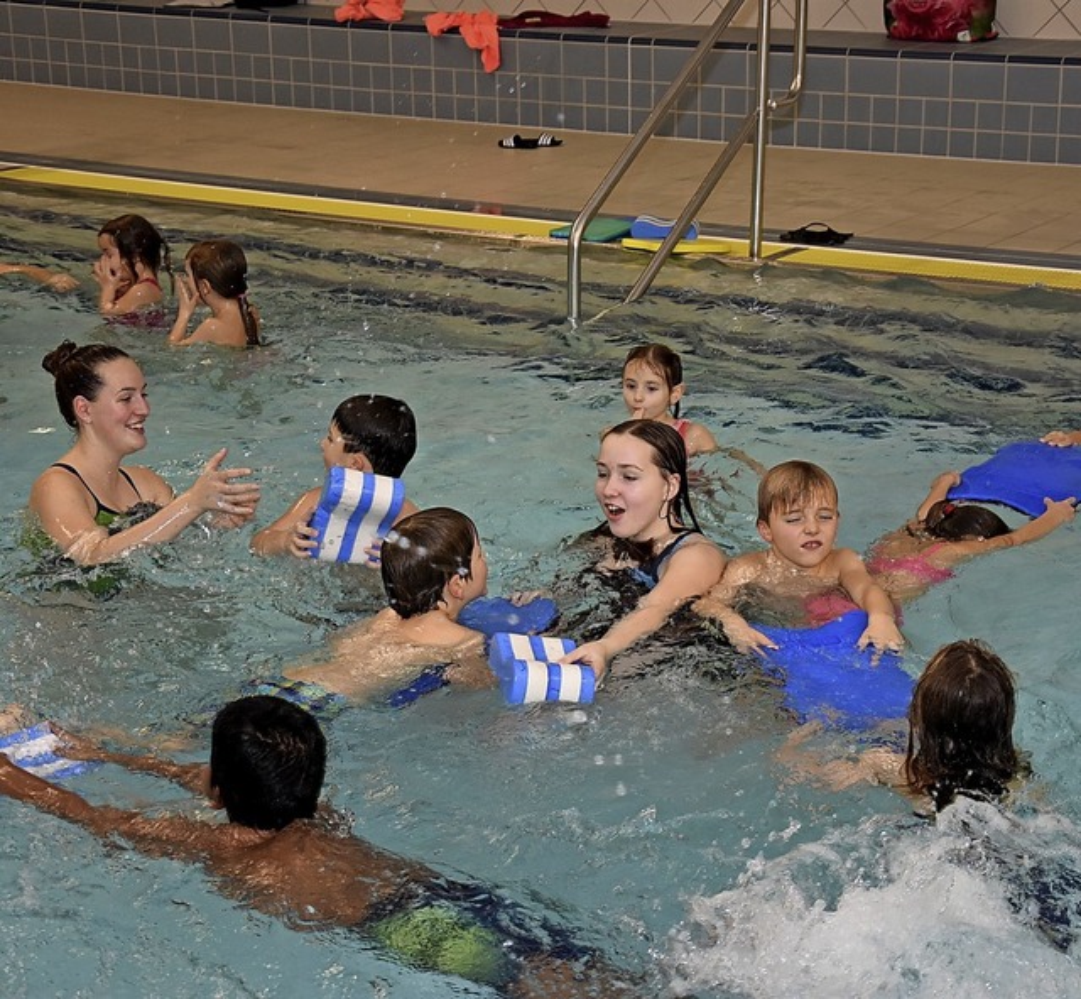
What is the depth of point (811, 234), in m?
8.03
